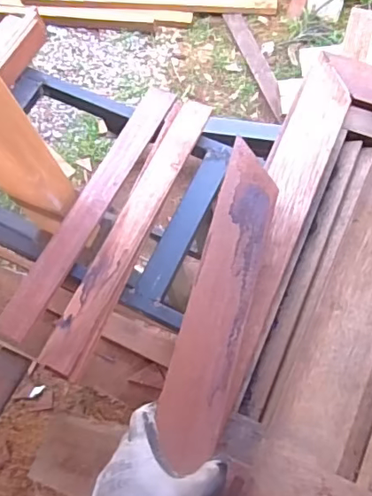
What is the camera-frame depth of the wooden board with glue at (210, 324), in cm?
55.3
